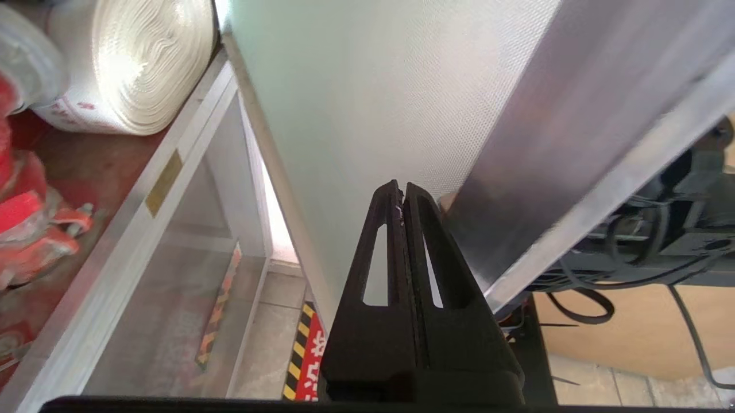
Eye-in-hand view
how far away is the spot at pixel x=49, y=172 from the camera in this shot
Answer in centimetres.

44.9 centimetres

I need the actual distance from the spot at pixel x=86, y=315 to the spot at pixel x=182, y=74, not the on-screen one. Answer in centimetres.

35.1 centimetres

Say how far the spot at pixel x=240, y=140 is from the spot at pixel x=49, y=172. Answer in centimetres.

34.9 centimetres

